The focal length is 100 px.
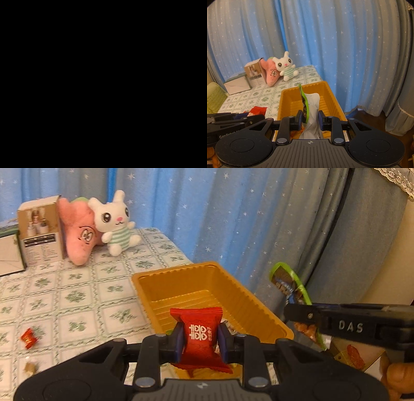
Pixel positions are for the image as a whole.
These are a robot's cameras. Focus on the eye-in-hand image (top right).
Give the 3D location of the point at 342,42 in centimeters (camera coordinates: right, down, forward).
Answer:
(25.9, -38.2, 69.1)

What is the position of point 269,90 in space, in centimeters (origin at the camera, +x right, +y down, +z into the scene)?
(-25.6, 0.5, 58.2)

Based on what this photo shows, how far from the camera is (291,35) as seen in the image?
2.174 ft

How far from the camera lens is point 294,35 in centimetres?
66.6

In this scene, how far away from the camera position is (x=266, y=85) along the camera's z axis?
0.65 metres

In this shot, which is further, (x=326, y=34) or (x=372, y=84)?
(x=372, y=84)

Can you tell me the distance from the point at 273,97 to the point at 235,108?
287mm

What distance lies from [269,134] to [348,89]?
95.8 centimetres

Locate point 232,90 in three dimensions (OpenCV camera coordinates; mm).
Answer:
(-647, 11, 619)

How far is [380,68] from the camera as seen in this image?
0.75 m

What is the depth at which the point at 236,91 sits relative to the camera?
0.63 metres

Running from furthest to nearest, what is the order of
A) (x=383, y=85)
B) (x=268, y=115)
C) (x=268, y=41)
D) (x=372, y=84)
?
(x=372, y=84), (x=383, y=85), (x=268, y=41), (x=268, y=115)

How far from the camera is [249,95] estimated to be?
582 millimetres

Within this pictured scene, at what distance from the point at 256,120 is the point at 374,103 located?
3.978 feet

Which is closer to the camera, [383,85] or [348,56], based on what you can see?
[348,56]

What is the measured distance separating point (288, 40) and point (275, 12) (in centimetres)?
28.4

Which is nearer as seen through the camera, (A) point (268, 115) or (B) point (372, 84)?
(A) point (268, 115)

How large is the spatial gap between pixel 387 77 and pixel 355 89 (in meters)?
0.40

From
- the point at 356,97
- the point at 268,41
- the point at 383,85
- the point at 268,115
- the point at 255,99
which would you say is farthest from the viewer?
the point at 356,97

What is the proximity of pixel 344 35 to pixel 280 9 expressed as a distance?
0.56m

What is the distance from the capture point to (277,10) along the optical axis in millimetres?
546

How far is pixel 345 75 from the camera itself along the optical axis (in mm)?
858

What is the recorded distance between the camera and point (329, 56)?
2.639ft
